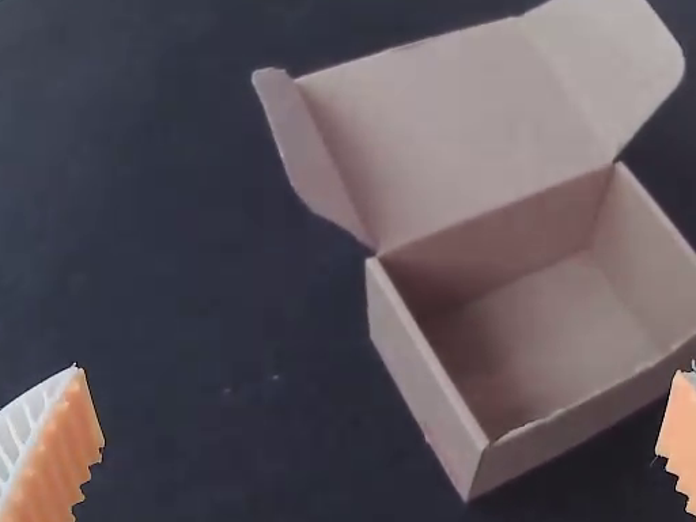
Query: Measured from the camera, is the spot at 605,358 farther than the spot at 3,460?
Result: Yes
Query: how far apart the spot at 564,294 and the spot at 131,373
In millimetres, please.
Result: 296 millimetres
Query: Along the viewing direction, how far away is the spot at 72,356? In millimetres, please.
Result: 482 millimetres
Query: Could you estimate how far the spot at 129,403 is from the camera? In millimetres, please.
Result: 461 millimetres
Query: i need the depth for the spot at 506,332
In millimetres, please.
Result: 477 millimetres
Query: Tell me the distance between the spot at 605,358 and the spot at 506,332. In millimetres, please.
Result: 68 millimetres
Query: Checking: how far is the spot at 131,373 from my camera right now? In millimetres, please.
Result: 473 millimetres
